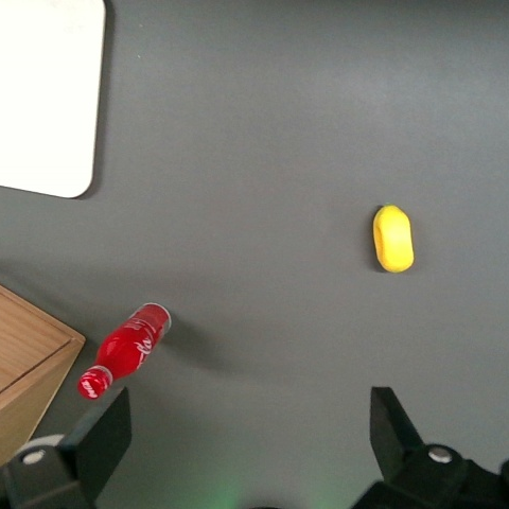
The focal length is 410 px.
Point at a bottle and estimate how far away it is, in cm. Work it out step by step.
Location: (128, 345)
Edges: (107, 336), (138, 367)
Apparent span = √((138 - 107)² + (367 - 336)²) = 44 px
Real span ≈ 5.1 cm
Distance from the camera = focal length · real span / apparent span = 410 · 5.1 / 44 = 47.5 cm
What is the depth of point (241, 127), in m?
0.518
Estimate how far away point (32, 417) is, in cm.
55.2
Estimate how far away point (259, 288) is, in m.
0.565
